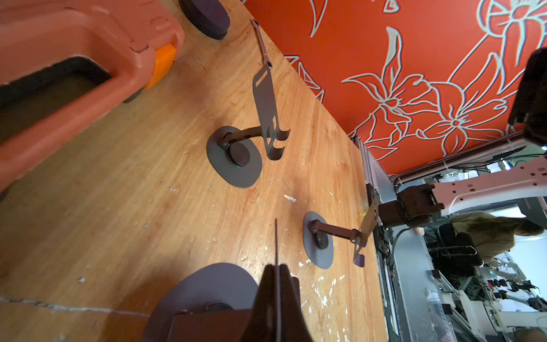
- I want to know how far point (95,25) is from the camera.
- The camera sees point (95,25) at a depth of 139 millimeters.
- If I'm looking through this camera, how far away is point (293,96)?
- Seen from the camera, point (293,96) lies at a depth of 471 millimeters.
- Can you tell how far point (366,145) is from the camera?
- Along the camera's viewing axis, point (366,145) is 783 millimeters out.
